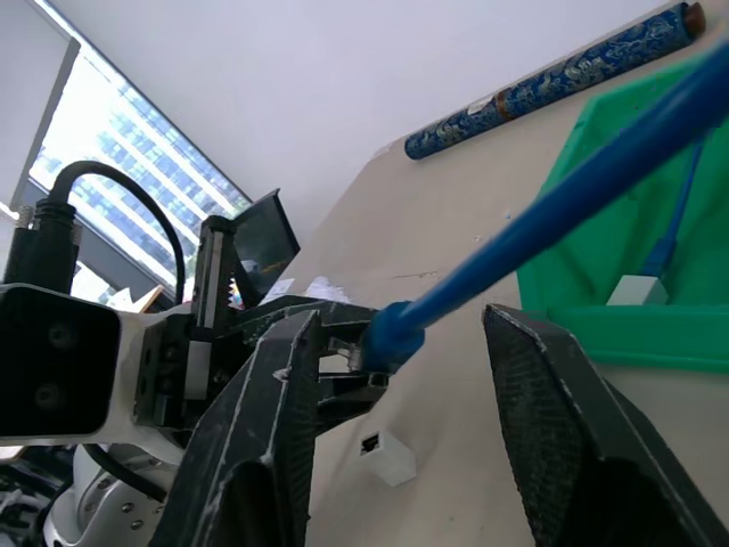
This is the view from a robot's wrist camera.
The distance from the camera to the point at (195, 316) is 174 mm.
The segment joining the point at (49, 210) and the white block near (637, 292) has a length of 263 mm.
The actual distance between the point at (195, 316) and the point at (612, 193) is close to 151 mm.
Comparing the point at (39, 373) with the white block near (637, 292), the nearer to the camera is the point at (39, 373).
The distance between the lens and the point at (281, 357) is 75 mm.
